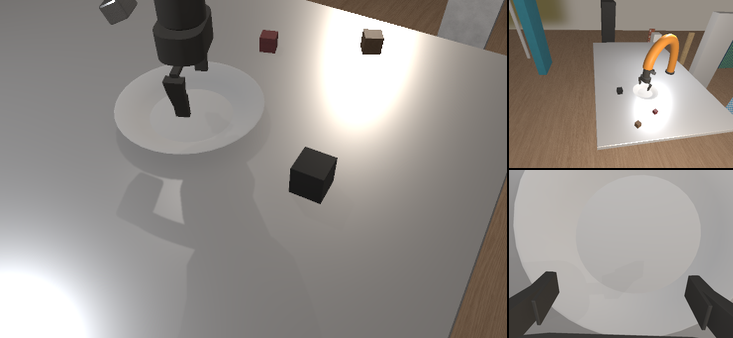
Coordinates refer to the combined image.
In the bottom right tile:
1. Tell me which of the plate at (627, 243) and the surface at (631, 304) sits nearer to the lens.
Of the plate at (627, 243) and the surface at (631, 304), the lower depth value goes to the plate at (627, 243).
2. Work out which of the surface at (715, 215) and the surface at (666, 310) is closer to the camera.
Of the surface at (715, 215) and the surface at (666, 310), the shallower in depth is the surface at (715, 215).
3. How far is the surface at (521, 224) from where the picture was taken? (in millimeters)
Seen from the camera, the surface at (521, 224) lies at a depth of 133 millimeters.
4. I want to know how far the surface at (702, 219) is from the camera. (in millimeters)
Along the camera's viewing axis, the surface at (702, 219) is 149 millimeters out.
5. Please report the distance between the lens and the surface at (606, 311). (in millimeters)
In camera coordinates, the surface at (606, 311) has a depth of 181 millimeters.
6. How far is the surface at (715, 215) located from the plate at (627, 243)? (in millimeters)
A string stretched from the surface at (715, 215) to the plate at (627, 243) would measure 80 millimeters.
